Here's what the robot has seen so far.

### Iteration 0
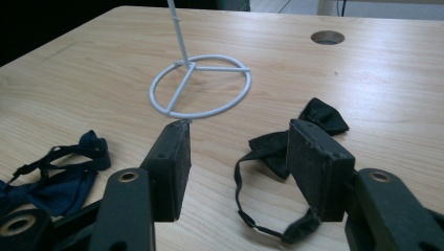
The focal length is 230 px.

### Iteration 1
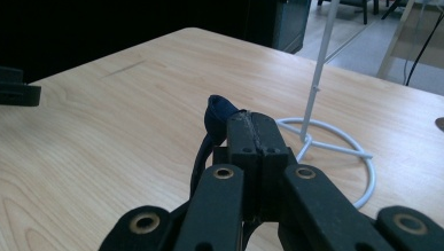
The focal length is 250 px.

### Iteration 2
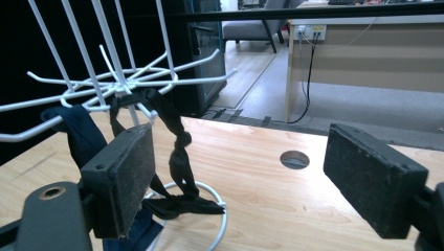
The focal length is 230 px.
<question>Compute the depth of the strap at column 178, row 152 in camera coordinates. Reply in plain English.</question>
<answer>The scene depth at the strap at column 178, row 152 is 0.192 m.</answer>
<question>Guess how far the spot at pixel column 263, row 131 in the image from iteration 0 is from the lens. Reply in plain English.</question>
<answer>Measured from the camera, the spot at pixel column 263, row 131 in the image from iteration 0 is 0.237 m away.</answer>
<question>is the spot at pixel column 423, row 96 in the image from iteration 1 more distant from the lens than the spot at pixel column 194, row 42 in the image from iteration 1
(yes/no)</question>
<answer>no</answer>
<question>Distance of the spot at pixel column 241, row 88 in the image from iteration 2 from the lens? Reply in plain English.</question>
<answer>Relative to the camera, the spot at pixel column 241, row 88 in the image from iteration 2 sits at a depth of 2.248 m.</answer>
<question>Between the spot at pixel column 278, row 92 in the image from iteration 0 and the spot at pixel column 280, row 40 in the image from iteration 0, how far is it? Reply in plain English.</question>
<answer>Straight-line distance, the spot at pixel column 280, row 40 in the image from iteration 0 to the spot at pixel column 278, row 92 in the image from iteration 0: 0.136 m.</answer>
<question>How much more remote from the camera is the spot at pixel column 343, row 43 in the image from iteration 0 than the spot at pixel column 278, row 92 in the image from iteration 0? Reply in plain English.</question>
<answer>The depth of the spot at pixel column 343, row 43 in the image from iteration 0 exceeds that of the spot at pixel column 278, row 92 in the image from iteration 0 by 0.061 m.</answer>
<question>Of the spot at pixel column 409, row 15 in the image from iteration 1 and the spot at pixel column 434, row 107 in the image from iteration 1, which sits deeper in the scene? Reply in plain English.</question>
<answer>Looking at the spot at pixel column 409, row 15 in the image from iteration 1 and the spot at pixel column 434, row 107 in the image from iteration 1, the one further back is the spot at pixel column 409, row 15 in the image from iteration 1.</answer>
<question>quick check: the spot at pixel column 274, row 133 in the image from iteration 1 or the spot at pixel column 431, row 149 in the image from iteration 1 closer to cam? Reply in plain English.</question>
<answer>Of the spot at pixel column 274, row 133 in the image from iteration 1 and the spot at pixel column 431, row 149 in the image from iteration 1, nearest the camera position is the spot at pixel column 274, row 133 in the image from iteration 1.</answer>
